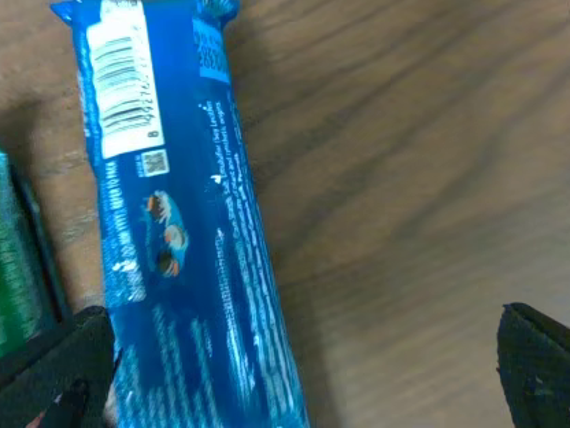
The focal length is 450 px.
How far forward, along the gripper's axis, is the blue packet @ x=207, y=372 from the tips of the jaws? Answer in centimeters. approximately 0.6 centimeters
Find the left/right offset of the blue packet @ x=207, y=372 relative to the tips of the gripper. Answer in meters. left: 0.022 meters
